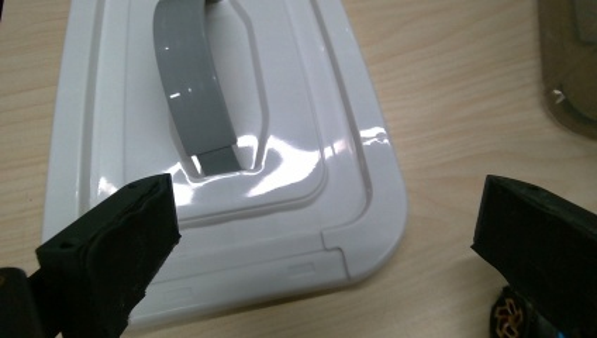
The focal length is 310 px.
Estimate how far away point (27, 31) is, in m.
0.20
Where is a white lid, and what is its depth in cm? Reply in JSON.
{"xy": [211, 141], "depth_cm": 13.9}
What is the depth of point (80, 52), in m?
0.18
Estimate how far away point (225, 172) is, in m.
0.15
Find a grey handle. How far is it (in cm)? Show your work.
Location: (196, 90)
Edge pixels: (165, 93), (217, 81)
Size in the image = sqrt((217 - 165)^2 + (93 - 81)^2) = 53 px
Physical size: about 2.3 cm
Depth = focal length * physical size / size in the image = 310 * 2.3 / 53 = 13.5 cm
